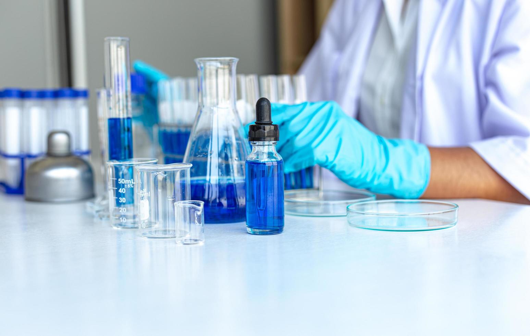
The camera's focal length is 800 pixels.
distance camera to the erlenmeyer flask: 666 millimeters
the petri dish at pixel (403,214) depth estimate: 653 millimeters
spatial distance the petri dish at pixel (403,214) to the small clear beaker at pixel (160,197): 199 millimeters
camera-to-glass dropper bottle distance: 616 millimeters
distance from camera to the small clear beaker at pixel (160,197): 641 millimeters
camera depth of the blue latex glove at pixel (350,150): 739 millimeters
